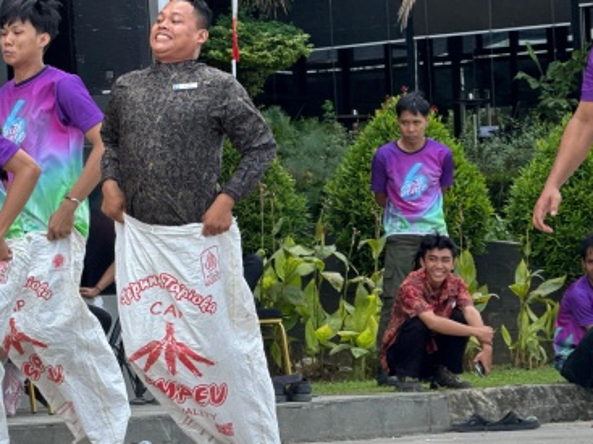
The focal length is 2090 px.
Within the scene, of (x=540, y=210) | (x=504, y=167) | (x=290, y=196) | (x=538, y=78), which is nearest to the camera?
(x=540, y=210)

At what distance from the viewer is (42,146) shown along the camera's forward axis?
9487 mm

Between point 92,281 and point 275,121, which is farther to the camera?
point 275,121

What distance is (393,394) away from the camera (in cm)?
1254

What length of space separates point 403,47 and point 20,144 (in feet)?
73.4

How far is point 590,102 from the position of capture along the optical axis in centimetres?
759

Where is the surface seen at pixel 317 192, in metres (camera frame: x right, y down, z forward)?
(0.22, -0.31, 22.05)

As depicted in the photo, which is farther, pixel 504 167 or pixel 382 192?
pixel 504 167

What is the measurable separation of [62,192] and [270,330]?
15.4 ft

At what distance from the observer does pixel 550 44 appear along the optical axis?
30323 mm

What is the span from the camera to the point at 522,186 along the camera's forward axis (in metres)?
17.0

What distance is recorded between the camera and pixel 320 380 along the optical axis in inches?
586

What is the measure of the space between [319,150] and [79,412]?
15.0 meters

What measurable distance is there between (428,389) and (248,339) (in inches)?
216

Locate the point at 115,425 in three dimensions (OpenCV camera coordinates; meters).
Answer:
(-0.80, 0.90, 9.19)

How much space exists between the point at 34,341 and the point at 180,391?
55.4 inches

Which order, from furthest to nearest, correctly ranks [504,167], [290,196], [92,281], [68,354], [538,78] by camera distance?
[538,78]
[504,167]
[290,196]
[92,281]
[68,354]

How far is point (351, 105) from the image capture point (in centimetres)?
3171

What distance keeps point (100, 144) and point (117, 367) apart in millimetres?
1164

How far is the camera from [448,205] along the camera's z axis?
16640 millimetres

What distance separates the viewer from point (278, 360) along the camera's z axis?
45.6 feet

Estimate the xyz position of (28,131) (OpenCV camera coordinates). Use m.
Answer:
(-1.22, -0.41, 9.47)

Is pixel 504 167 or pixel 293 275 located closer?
pixel 293 275
